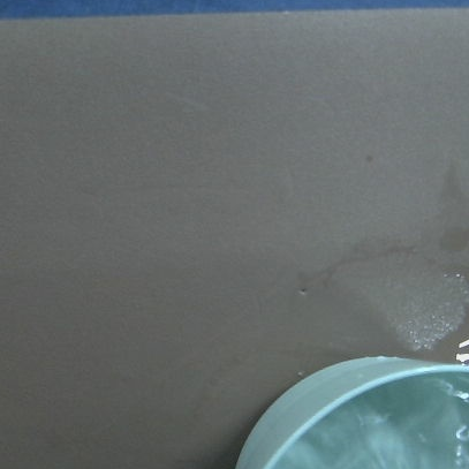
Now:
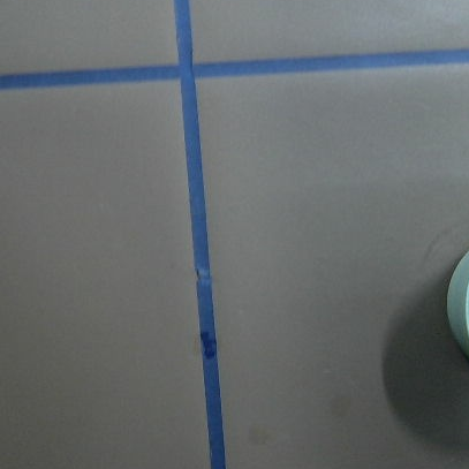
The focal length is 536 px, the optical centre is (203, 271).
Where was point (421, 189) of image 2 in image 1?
[186, 280]
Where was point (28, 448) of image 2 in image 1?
out of view
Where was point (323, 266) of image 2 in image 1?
out of view
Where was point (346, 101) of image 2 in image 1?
[18, 96]
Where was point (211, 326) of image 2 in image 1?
out of view
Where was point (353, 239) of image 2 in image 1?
[45, 384]
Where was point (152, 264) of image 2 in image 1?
out of view
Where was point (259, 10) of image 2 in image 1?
out of view
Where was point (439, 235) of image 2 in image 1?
[223, 368]
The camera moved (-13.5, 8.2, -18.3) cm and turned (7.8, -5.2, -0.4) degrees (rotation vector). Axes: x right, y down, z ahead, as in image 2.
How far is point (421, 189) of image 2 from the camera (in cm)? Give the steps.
Match in image 1: (186, 280)
Lens distortion: small
With the camera's turn undone = (186, 280) rotated by (-7.8, 5.2, 0.4) degrees = (235, 354)
Disparity in x = 235 − 421 = -186 px
Pixels from centre = 235 − 203 = 32 px
Depth = (focal length × move right − pixels from centre × move ahead) / disparity = (536 × (-13.5) − 32 × (-18.3)) / (-186) = (-7236 − (-585.6)) / (-186) = -6650.4 / (-186) = 35.8 cm
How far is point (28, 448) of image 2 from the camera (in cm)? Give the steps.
Match in image 1: out of view, so can't triangulate
Estimated depth ≈ 34.1 cm
